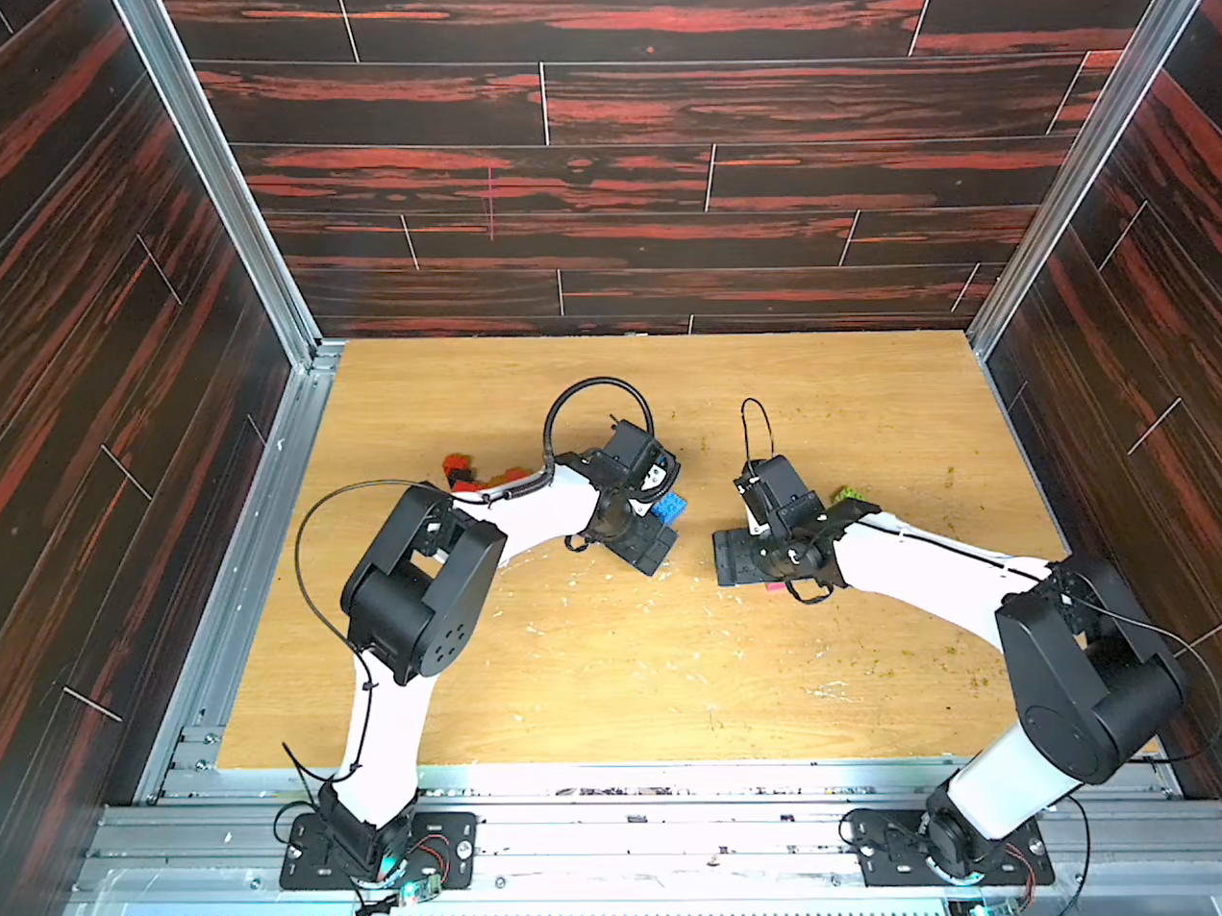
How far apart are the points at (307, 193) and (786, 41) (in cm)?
68.5
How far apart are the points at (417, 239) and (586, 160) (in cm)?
29.8
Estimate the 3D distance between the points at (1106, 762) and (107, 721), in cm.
94.1
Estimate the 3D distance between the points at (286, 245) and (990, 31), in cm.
99.9
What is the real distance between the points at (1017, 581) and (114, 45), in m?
1.056
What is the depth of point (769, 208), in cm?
103.5
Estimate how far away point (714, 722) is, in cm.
84.1
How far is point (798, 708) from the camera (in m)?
0.858
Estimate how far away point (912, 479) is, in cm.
105.9
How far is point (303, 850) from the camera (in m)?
0.748
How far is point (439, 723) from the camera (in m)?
0.845
